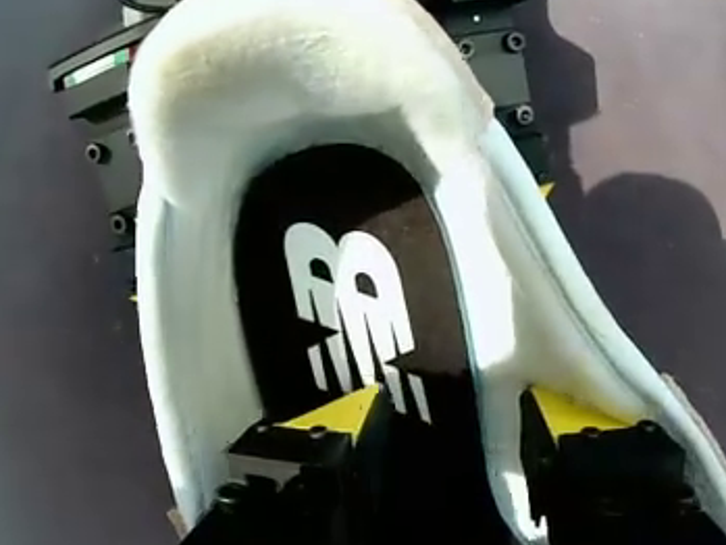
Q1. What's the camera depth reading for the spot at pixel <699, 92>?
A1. 16.6 centimeters

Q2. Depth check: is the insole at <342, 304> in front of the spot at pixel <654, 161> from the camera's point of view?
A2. yes

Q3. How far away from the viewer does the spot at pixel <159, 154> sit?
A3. 6.5 centimeters

